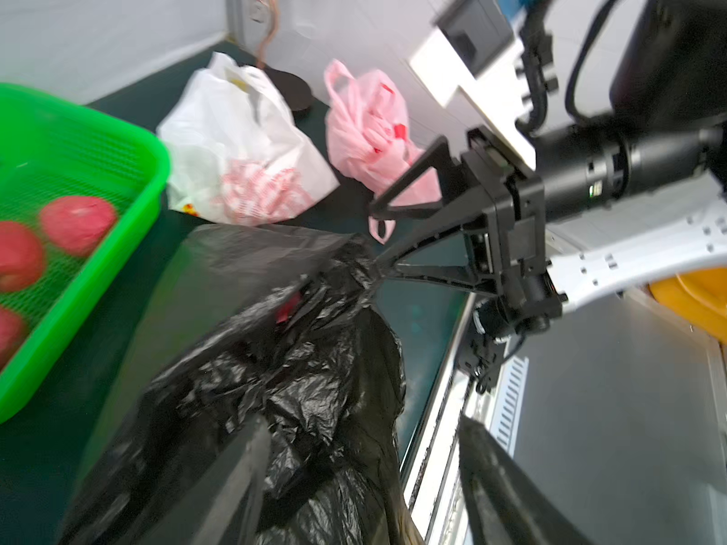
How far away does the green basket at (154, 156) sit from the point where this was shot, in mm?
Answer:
390 millimeters
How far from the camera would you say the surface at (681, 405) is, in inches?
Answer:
21.8 inches
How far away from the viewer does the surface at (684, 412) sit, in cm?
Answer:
54.8 centimeters
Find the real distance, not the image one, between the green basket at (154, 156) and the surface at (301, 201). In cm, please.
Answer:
19.3 centimeters
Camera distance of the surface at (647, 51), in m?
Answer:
0.156 meters
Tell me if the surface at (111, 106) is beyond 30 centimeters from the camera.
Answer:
yes
